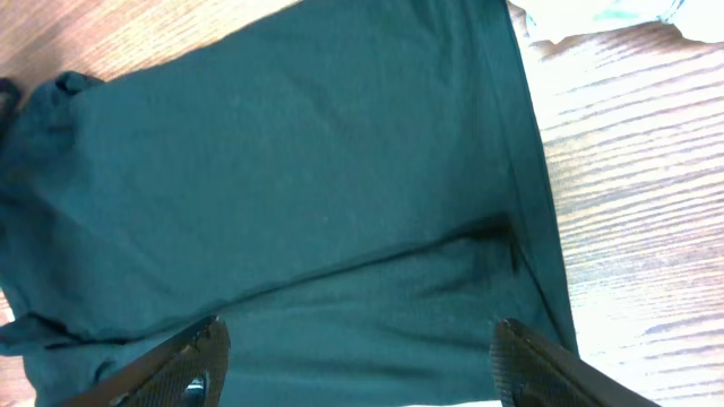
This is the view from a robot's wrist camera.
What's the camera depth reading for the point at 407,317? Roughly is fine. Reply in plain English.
By my estimate, the point at 407,317 is 291 mm from the camera.

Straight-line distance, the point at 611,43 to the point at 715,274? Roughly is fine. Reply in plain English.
The estimated distance from the point at 715,274 to the point at 611,43 is 153 mm.

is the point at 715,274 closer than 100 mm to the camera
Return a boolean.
False

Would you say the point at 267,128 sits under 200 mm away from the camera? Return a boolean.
False

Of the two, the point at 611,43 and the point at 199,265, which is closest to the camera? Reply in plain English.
Weighing the point at 611,43 against the point at 199,265 for camera distance, the nearer is the point at 611,43.

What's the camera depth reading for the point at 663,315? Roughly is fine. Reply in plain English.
The estimated depth of the point at 663,315 from the camera is 234 mm.

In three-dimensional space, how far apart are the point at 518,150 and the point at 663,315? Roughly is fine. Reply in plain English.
A straight line from the point at 518,150 to the point at 663,315 would be 141 mm long.

